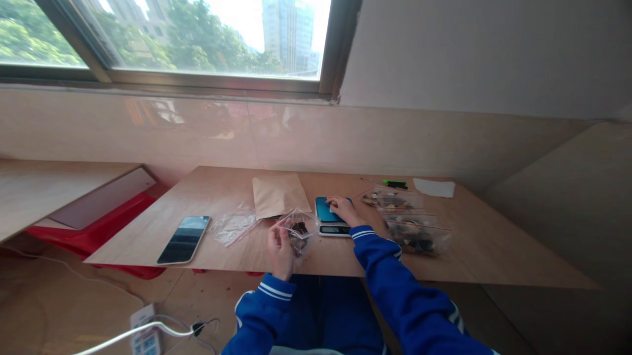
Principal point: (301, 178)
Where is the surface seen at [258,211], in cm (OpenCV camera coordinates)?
(-13.5, 13.8, 49.3)

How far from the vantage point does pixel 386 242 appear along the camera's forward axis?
0.34 metres

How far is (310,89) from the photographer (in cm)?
50.6

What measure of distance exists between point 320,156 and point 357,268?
1.752ft

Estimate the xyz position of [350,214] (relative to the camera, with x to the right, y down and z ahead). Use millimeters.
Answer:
(130, 128, 422)

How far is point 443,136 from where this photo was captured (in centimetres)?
60.8

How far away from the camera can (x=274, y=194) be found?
546mm

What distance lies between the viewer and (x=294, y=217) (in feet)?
1.43

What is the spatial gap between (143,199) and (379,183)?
1.13 m

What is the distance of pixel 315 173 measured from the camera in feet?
2.57

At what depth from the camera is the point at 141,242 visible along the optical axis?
418 millimetres

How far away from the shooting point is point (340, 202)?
45.9 cm

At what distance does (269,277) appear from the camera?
0.989 ft

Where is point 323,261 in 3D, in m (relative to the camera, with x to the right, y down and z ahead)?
(0.056, 0.280, 0.401)

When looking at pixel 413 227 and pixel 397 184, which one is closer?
pixel 413 227

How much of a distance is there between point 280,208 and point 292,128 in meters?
0.42

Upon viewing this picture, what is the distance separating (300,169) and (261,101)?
15.08 inches

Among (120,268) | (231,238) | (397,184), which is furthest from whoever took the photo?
(120,268)

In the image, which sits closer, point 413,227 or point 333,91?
point 413,227

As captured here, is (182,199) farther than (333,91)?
Yes

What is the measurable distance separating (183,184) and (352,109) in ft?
2.49

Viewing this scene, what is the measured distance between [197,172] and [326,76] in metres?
0.72

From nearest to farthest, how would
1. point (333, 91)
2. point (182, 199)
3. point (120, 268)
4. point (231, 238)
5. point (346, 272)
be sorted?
point (346, 272) → point (231, 238) → point (333, 91) → point (182, 199) → point (120, 268)
